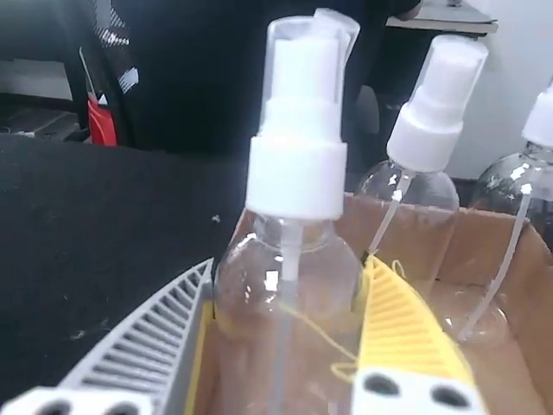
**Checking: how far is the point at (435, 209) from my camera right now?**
15.7 cm

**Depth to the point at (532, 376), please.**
19.3 cm

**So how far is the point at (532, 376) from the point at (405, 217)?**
11.4 cm

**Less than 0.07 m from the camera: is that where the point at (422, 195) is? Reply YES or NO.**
NO

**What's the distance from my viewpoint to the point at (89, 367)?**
7.9 cm

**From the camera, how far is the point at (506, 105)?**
150.7 cm

